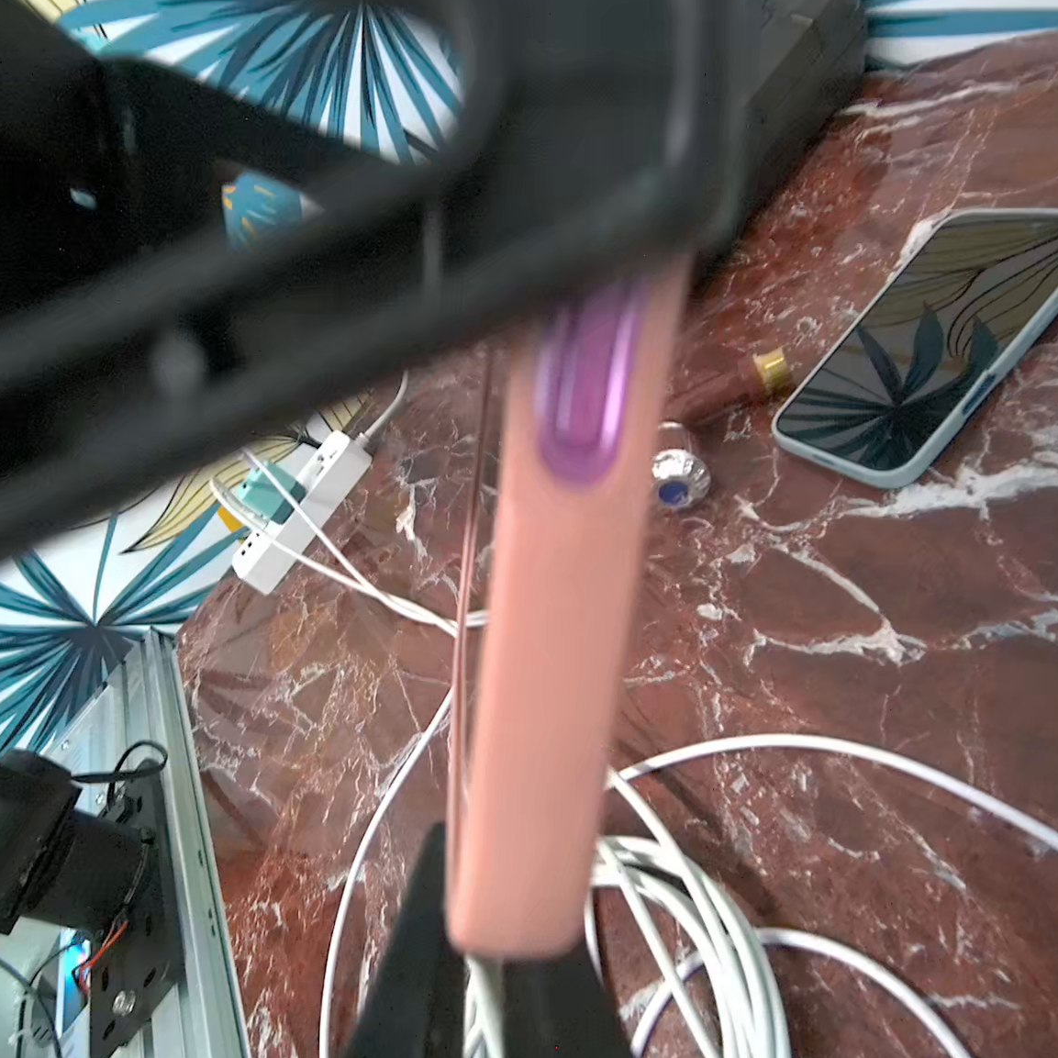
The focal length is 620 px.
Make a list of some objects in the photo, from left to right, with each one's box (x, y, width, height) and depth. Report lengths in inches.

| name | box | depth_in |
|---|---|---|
| white power strip | [232, 431, 139, 164] | 23.3 |
| brass copper fitting | [751, 346, 41, 49] | 13.1 |

